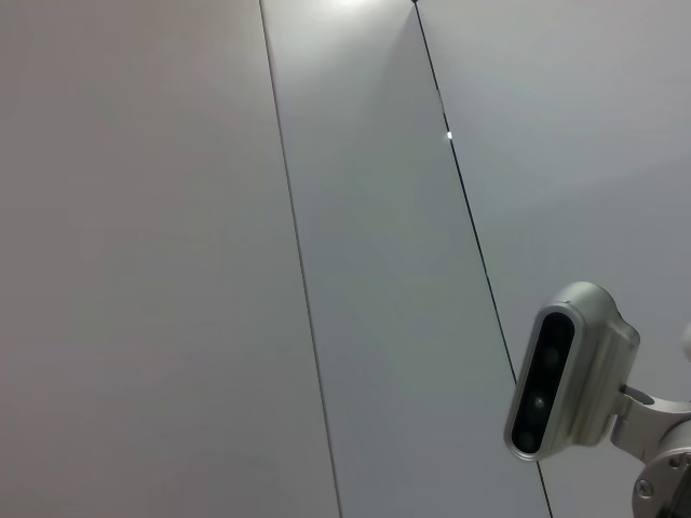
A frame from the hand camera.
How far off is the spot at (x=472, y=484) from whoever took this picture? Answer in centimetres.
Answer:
Its depth is about 67.7 cm.
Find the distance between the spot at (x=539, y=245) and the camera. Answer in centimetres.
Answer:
That's 79.9 cm.
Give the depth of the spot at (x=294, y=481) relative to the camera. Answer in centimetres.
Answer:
It's 51.1 cm away.
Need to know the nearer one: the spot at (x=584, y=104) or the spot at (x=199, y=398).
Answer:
Looks like the spot at (x=199, y=398).
